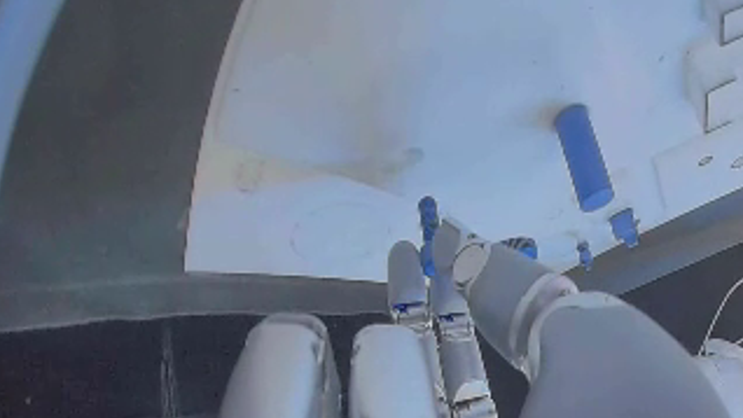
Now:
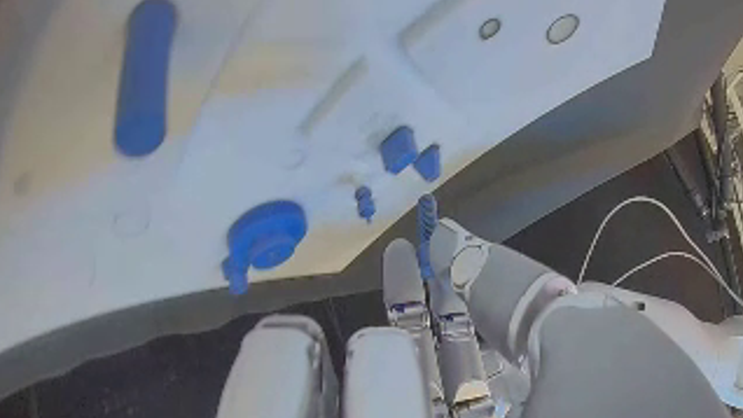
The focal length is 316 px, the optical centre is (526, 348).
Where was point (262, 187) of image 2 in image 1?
[524, 228]
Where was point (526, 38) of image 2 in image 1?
[721, 166]
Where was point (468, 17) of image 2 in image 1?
[696, 153]
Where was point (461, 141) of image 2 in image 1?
[650, 220]
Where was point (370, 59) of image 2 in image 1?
[635, 167]
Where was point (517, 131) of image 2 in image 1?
[683, 215]
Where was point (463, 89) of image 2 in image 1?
[671, 190]
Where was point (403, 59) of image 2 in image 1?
[651, 170]
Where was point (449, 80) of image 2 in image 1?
[668, 185]
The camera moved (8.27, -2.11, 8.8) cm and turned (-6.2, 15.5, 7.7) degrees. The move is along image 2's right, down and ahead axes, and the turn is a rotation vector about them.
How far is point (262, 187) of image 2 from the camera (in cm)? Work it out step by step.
Same point in image 1: (524, 228)
Lens distortion: too large to triangulate
Depth by eye ~ 14.5 cm
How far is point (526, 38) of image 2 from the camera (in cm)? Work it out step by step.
Same point in image 1: (721, 166)
Lens distortion: too large to triangulate
Depth by eye ~ 15.4 cm
